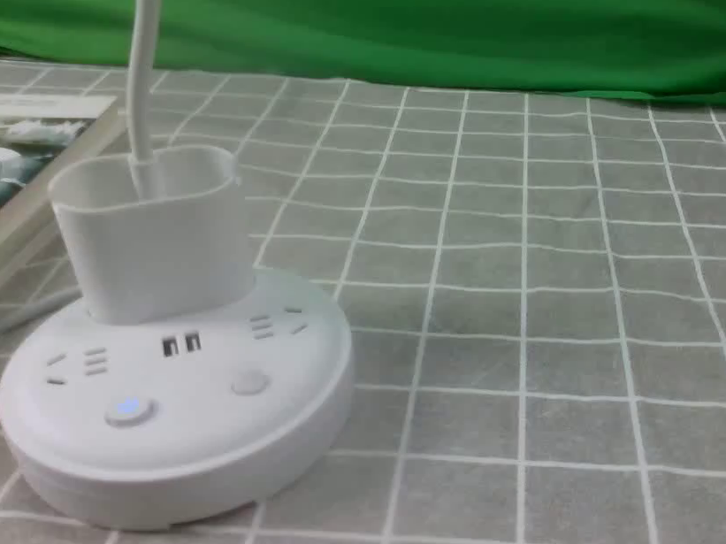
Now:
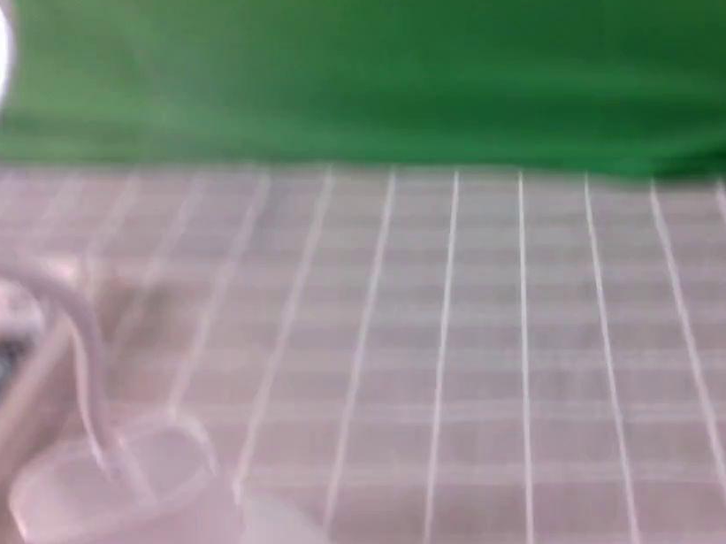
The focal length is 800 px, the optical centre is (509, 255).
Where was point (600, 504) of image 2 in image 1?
[591, 309]
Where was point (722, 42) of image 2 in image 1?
out of view
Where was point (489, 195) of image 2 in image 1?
[496, 103]
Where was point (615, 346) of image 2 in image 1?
[609, 207]
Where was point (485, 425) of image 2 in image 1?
[485, 252]
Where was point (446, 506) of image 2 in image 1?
[445, 302]
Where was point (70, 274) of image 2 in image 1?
[102, 110]
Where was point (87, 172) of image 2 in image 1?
[118, 69]
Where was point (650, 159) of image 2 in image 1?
[647, 89]
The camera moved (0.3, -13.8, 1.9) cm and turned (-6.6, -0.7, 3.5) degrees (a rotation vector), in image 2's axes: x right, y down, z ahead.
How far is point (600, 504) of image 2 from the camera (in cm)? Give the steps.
Match in image 1: (591, 309)
Lens distortion: small
With the camera's turn undone = (591, 309) rotated by (6.6, 0.7, -3.5) degrees = (601, 211)
Shift in y = 211 - 504 = -293 px
Pixels from centre = 211 - 255 = -44 px
Depth = (focal length * move down - pixels from centre * move ahead) / shift = (800 * (-13.8) - (-44) * 1.9) / (-293) = (-11040 - (-83.6)) / (-293) = -10956.4 / (-293) = 37.4 cm
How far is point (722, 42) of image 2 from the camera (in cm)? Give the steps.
Match in image 1: out of view, so can't triangulate
Depth by eye ≈ 53.3 cm
